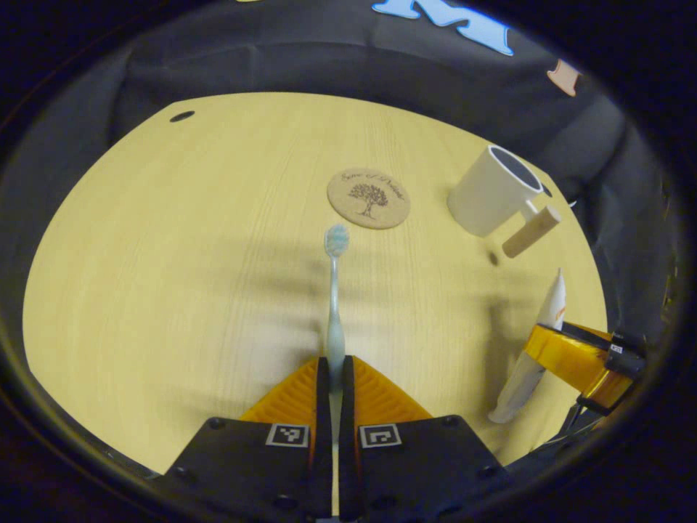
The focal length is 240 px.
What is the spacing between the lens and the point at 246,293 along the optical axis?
7.36 inches

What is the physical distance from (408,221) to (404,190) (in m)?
0.054

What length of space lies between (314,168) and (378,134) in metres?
0.173

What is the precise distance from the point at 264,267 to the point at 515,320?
12.09 inches

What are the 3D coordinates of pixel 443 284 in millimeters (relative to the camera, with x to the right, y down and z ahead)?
(102, 27, 234)

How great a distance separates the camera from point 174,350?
0.480 feet

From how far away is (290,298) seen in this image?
194 millimetres

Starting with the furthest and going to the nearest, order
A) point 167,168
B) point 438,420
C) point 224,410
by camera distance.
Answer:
1. point 167,168
2. point 224,410
3. point 438,420

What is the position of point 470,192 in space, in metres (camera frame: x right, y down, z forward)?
(0.155, -0.099, 0.254)

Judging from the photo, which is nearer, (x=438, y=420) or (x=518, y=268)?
(x=438, y=420)

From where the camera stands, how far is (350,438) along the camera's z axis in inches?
2.43

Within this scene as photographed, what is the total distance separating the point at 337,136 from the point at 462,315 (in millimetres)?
338

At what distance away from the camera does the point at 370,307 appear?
206 mm

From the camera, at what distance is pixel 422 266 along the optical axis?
0.783ft

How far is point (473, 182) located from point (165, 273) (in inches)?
14.28

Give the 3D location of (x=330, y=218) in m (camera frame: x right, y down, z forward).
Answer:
(-0.019, -0.052, 0.243)

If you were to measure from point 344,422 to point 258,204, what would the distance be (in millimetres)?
236

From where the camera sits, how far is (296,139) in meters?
0.302

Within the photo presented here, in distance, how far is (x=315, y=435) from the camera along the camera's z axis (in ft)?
0.204

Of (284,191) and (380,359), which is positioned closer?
(380,359)

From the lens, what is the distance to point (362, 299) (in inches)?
8.17

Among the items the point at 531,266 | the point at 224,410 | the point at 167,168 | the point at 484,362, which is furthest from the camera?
the point at 531,266

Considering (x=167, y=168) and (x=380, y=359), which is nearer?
(x=380, y=359)
